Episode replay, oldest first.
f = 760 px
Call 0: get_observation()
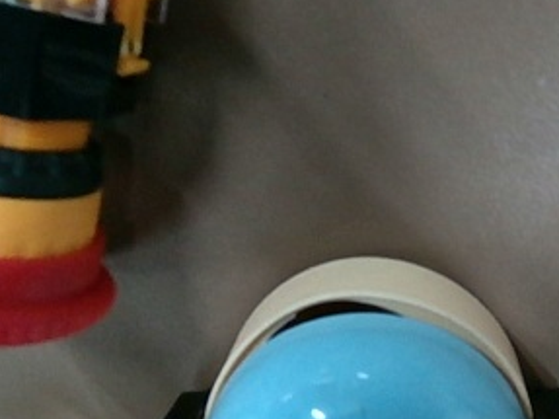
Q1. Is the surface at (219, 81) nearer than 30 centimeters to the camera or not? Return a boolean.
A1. True

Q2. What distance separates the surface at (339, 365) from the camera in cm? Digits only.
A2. 12.2

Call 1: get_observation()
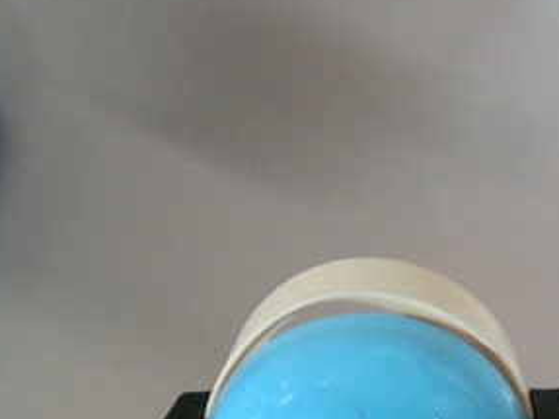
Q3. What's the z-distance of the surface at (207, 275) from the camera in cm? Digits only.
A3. 39.0

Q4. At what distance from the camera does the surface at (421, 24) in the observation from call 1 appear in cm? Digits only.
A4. 32.1

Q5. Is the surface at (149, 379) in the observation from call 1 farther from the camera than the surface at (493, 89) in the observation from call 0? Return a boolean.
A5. True

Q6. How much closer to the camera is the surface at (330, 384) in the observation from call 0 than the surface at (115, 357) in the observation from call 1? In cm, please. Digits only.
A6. 29.9

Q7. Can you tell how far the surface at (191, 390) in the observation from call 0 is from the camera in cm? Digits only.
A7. 16.2

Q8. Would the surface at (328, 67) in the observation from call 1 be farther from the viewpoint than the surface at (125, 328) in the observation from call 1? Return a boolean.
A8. False

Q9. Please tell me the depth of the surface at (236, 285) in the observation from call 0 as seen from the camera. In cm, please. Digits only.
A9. 15.3

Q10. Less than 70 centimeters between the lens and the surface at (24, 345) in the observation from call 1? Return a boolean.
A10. True

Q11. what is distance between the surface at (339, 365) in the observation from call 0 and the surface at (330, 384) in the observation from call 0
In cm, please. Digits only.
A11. 0.3

